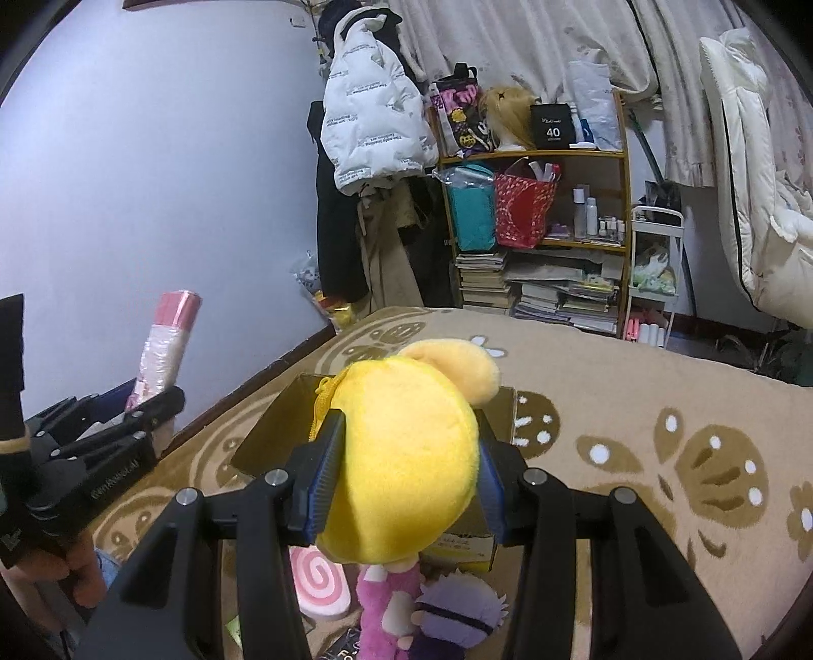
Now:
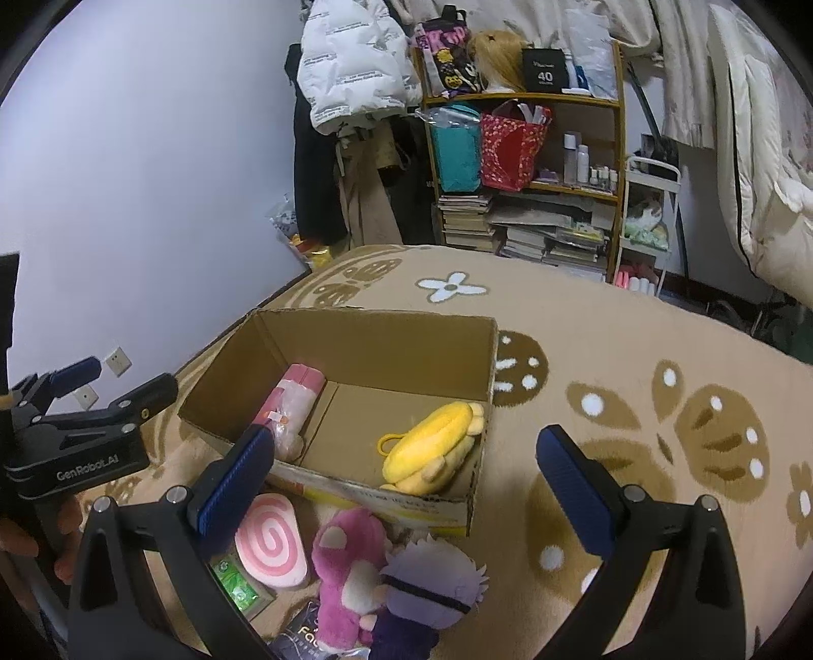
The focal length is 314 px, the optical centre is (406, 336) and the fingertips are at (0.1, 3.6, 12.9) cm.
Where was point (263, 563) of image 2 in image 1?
[311, 595]
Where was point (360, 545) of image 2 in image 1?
[398, 578]
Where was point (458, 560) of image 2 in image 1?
[482, 589]
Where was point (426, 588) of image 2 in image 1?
[455, 611]
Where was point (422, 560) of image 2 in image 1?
[452, 589]
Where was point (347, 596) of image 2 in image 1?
[386, 622]
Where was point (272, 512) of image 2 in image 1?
[318, 552]
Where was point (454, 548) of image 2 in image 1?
[479, 579]
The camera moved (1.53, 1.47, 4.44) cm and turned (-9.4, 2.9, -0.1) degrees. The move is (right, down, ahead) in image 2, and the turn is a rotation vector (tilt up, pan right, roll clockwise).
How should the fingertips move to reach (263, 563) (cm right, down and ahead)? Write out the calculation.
Same point in image 1: (311, 595)
Lens distortion: too large to triangulate
Estimated depth ≈ 16.5 cm
Right of the camera ≈ -10.3 cm
Down from the camera ≈ 16.4 cm
From the fingertips = (right, down, depth) − fingertips = (-10.3, 16.4, 16.5) − (0.1, 3.6, 12.9) = (-10.4, 12.8, 3.6) cm
Between the fingers? no
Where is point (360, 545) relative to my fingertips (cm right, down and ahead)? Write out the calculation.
Same point in image 1: (398, 578)
Lens distortion: too large to triangulate
Estimated depth ≈ 18.2 cm
Right of the camera ≈ -3.2 cm
Down from the camera ≈ 14.5 cm
From the fingertips = (right, down, depth) − fingertips = (-3.2, 14.5, 18.2) − (0.1, 3.6, 12.9) = (-3.3, 10.9, 5.3) cm
Between the fingers? no
